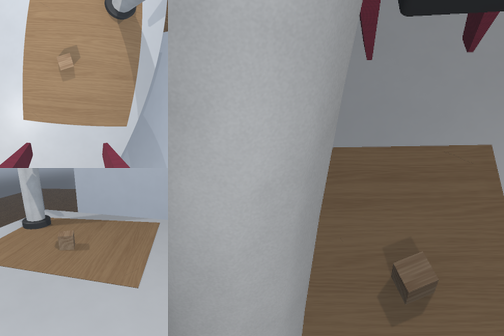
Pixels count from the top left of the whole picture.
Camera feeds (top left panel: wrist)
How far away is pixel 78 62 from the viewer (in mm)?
366

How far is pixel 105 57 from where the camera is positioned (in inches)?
14.56

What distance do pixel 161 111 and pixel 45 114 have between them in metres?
0.56

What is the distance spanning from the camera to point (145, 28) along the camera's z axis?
0.36 meters

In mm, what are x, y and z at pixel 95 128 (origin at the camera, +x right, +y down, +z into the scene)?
(38, 137, 413)

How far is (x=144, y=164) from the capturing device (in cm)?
60.5

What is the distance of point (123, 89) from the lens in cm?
39.4

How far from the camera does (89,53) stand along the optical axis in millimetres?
364

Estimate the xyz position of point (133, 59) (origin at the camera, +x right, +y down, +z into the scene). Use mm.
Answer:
(144, -72, 378)

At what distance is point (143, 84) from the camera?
0.40m

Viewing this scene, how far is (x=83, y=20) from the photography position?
1.127 ft

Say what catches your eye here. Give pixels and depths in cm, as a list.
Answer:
- cube [65, 61]: 32.9 cm
